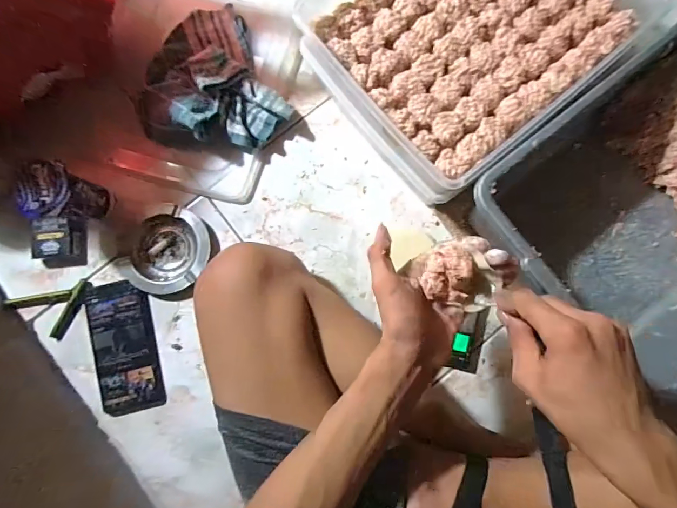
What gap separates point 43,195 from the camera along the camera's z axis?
1.492ft

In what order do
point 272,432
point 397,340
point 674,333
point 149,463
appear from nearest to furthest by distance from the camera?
point 397,340 → point 272,432 → point 674,333 → point 149,463

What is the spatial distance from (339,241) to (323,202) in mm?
60

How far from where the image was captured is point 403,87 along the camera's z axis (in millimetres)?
453

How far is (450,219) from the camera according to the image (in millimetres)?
527

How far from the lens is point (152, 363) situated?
1.695 ft

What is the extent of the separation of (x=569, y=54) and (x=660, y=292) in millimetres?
335

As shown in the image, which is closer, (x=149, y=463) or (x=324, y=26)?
(x=324, y=26)

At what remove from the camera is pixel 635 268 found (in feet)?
1.66

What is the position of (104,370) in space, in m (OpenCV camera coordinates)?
(-0.302, 0.150, 0.513)

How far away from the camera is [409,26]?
0.47m

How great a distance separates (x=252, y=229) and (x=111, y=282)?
19.8 centimetres

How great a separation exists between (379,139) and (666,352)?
0.42m

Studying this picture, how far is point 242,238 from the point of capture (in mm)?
534

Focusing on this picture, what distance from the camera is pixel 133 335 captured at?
51.8 centimetres

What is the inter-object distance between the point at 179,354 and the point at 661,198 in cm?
69.0

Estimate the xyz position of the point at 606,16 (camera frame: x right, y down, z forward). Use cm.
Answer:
(33.2, -29.4, 45.9)

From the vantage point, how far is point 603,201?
515 millimetres

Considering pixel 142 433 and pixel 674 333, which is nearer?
pixel 674 333

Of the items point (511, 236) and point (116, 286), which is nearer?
point (511, 236)

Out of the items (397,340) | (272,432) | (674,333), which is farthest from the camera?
(674,333)

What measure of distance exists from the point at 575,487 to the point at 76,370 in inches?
23.74

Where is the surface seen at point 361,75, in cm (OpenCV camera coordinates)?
(2.8, -21.0, 45.1)
